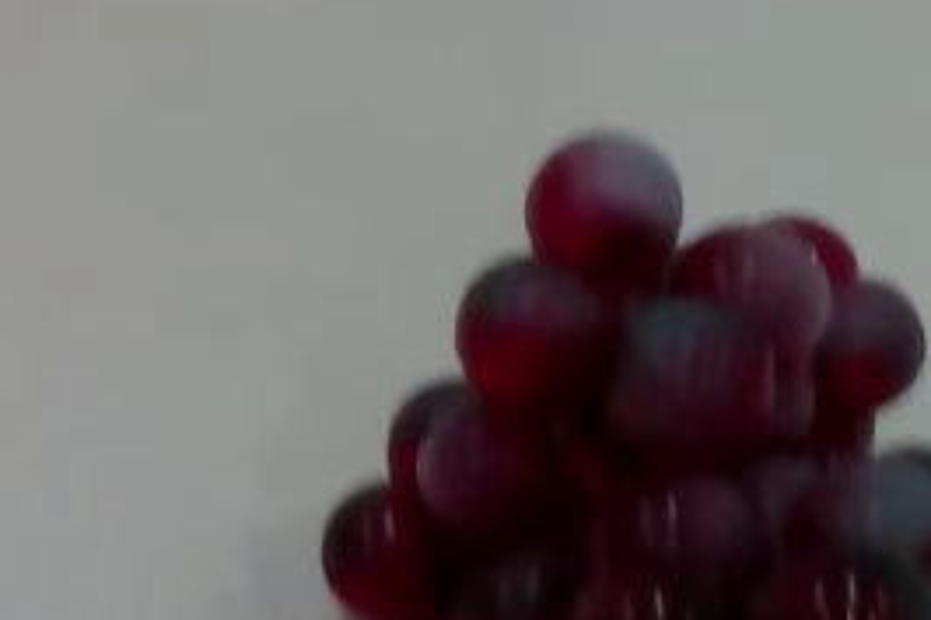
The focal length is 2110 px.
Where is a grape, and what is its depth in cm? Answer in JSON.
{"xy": [603, 197], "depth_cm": 27.5}
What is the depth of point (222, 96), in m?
0.427
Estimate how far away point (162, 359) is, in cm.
35.5
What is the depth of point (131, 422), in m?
0.341
